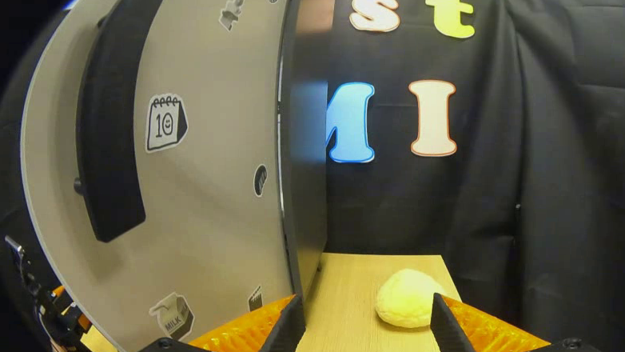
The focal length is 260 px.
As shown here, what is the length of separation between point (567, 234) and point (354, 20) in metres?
1.092

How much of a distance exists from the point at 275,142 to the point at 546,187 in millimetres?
784

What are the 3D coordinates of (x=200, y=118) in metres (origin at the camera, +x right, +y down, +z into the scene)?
(-0.099, -0.057, 0.199)

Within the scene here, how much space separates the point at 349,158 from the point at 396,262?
401mm

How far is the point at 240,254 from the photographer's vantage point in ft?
0.889

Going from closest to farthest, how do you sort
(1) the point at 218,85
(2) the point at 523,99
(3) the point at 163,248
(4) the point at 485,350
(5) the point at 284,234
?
(4) the point at 485,350
(3) the point at 163,248
(1) the point at 218,85
(5) the point at 284,234
(2) the point at 523,99

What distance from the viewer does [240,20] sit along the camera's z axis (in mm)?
210

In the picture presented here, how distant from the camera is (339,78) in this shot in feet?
2.520

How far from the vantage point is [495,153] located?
675 mm

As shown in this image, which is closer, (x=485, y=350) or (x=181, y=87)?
(x=485, y=350)

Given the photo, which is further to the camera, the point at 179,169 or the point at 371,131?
the point at 371,131

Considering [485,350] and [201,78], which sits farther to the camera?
[201,78]

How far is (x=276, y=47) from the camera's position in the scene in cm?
31.5

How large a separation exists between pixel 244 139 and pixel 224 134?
0.125ft

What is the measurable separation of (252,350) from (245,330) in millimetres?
17

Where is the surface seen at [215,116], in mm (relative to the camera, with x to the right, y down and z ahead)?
(-93, -63, 221)

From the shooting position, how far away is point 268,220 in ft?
1.119

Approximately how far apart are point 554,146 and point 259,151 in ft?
2.692

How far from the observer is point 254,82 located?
0.910 feet

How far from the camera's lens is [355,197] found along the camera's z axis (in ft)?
2.671

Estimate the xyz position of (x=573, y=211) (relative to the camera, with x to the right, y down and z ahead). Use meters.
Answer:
(0.766, 0.104, 0.443)

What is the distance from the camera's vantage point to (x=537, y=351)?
0.133ft

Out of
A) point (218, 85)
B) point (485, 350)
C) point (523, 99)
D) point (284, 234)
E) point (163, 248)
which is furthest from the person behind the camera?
point (523, 99)
